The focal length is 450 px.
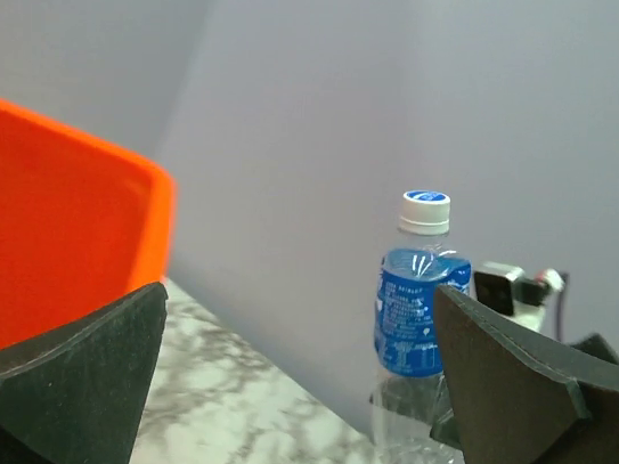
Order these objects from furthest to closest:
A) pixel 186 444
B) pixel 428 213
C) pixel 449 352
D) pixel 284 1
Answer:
1. pixel 284 1
2. pixel 186 444
3. pixel 428 213
4. pixel 449 352

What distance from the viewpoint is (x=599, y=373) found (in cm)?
7.5

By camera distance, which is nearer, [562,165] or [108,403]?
[108,403]

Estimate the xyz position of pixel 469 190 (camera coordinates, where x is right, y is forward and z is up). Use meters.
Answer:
(0.254, 0.705, 0.065)

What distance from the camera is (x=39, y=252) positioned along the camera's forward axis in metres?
0.415

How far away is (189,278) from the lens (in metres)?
0.958

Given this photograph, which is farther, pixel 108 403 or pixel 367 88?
pixel 367 88

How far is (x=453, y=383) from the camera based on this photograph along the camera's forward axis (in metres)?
0.126

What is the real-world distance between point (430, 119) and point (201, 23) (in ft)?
1.540

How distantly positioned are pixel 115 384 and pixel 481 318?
3.66 inches

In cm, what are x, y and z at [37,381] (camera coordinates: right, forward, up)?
(-5.0, 8.1, -2.7)

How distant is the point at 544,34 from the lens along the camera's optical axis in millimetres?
624

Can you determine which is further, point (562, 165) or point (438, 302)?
point (562, 165)

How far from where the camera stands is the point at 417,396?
302 millimetres

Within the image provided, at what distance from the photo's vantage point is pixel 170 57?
84.1 centimetres

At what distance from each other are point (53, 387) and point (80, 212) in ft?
1.188

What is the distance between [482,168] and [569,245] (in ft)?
0.569

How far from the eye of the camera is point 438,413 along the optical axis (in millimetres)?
305

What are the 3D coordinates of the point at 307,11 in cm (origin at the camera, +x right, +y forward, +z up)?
(-0.3, 76.1, 37.4)

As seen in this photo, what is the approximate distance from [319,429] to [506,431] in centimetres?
74.6

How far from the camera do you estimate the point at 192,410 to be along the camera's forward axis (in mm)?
677

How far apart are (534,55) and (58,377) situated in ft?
2.358

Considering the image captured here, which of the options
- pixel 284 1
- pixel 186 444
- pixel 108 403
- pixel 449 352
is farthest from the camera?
pixel 284 1
